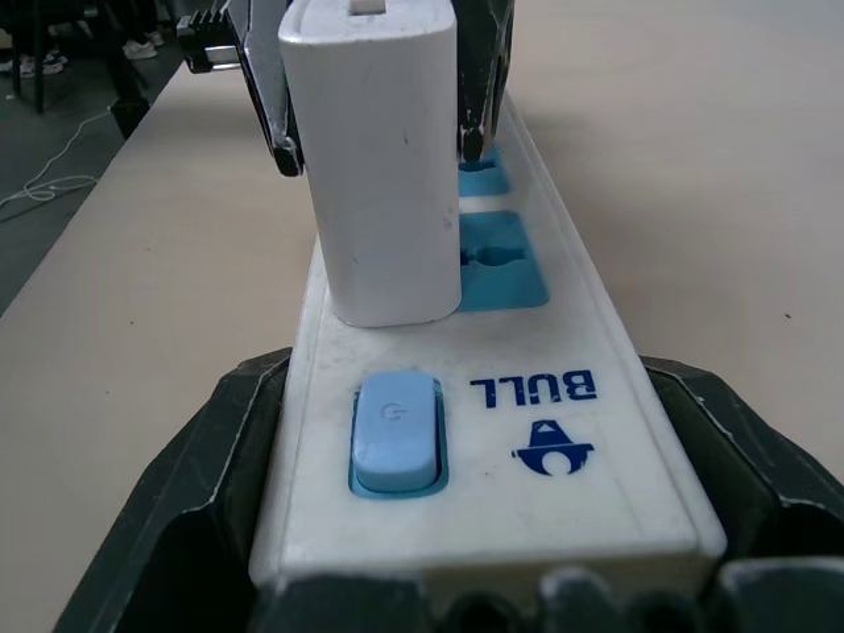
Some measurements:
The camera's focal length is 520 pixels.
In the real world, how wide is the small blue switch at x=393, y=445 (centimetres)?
1.0 cm

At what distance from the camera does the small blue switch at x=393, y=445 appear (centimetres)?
6.6 cm

